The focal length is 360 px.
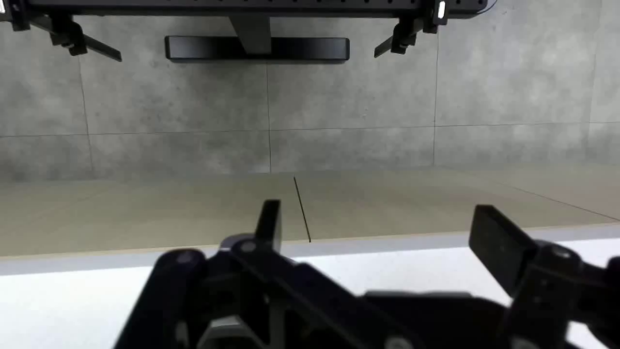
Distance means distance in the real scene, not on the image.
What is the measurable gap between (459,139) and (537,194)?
594mm

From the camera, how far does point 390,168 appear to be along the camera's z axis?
1.166 m

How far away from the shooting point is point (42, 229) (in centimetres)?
56.3

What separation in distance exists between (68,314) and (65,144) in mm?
1000

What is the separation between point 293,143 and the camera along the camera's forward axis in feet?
4.102

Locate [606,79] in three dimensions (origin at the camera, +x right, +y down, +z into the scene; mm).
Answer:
(1084, -357, 1309)

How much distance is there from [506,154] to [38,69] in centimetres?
163.3

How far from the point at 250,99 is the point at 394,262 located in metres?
0.925

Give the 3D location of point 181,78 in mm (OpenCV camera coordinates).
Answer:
(-432, -324, 1181)

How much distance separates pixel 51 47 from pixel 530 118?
165.3cm

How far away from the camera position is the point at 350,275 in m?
0.416

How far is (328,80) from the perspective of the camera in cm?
122.4

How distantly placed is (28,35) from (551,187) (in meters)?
1.538

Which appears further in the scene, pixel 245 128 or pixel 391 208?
pixel 245 128

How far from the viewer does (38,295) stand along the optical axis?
38.7 centimetres

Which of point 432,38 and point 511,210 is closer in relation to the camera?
point 511,210

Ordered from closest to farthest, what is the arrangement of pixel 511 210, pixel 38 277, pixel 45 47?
pixel 38 277 < pixel 511 210 < pixel 45 47

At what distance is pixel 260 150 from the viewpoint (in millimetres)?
1244

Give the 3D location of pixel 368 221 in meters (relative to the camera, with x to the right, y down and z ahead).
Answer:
(0.089, 0.072, 0.560)

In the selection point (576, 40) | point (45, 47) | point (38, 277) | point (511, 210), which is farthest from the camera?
point (576, 40)

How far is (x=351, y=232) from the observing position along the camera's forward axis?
1.652 ft

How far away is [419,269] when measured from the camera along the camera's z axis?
1.383 ft
